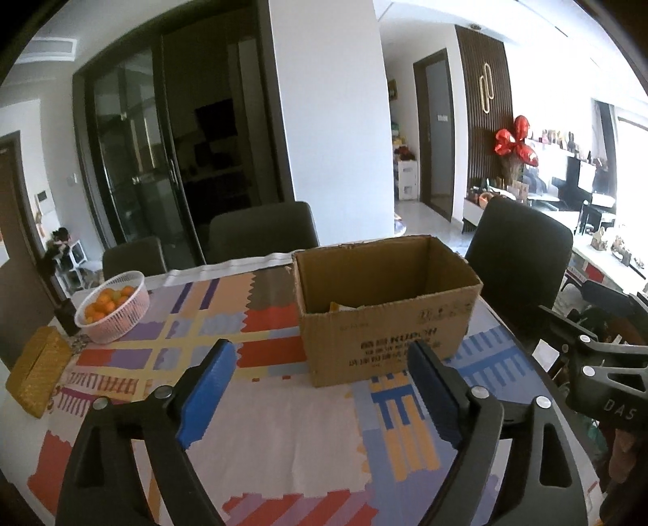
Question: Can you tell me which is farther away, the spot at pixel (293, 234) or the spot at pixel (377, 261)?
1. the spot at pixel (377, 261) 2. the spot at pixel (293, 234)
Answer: 2

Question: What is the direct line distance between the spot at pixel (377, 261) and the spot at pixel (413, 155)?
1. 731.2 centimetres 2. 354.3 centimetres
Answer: 2

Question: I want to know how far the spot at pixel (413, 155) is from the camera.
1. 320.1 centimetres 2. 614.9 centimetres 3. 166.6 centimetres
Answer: 1

